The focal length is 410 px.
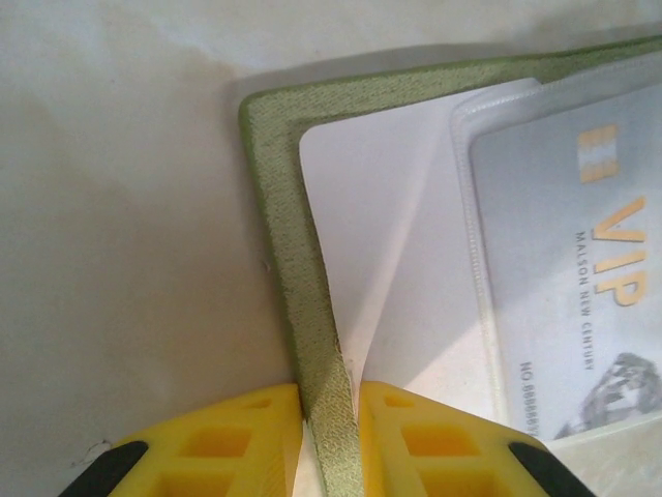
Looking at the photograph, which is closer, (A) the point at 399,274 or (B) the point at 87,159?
(B) the point at 87,159

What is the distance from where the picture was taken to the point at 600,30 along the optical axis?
110mm

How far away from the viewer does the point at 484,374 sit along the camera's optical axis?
10.0 centimetres

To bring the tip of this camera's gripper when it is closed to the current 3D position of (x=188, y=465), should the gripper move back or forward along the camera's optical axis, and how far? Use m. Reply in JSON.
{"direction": "back", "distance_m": 0.036}

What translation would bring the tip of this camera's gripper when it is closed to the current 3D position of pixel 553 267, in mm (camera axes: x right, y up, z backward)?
(53, 31, -1)

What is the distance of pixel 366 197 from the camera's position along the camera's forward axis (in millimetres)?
84

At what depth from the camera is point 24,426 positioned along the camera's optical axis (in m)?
0.072

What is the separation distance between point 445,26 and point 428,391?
0.085 metres

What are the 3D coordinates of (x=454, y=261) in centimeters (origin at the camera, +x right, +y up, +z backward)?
(2.9, -0.2, -9.1)

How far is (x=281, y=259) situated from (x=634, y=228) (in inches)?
3.25

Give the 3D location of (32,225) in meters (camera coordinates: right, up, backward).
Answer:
(-0.049, 0.004, -0.067)

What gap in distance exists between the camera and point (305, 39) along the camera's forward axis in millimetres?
79

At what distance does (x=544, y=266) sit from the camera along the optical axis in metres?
0.094

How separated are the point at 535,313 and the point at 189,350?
8.0 centimetres

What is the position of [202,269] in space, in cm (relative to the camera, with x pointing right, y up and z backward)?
(-2.4, -0.3, -8.0)

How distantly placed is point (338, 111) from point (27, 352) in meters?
0.072

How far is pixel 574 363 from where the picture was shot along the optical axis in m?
0.103

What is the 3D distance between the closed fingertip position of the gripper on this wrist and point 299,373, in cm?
1.0

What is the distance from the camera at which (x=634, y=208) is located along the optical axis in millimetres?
93

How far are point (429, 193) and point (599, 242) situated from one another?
0.044 meters

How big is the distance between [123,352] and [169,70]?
0.052 m

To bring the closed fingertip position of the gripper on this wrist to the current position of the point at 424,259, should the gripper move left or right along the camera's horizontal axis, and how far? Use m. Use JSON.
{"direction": "right", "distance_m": 0.021}

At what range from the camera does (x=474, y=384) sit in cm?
10.1
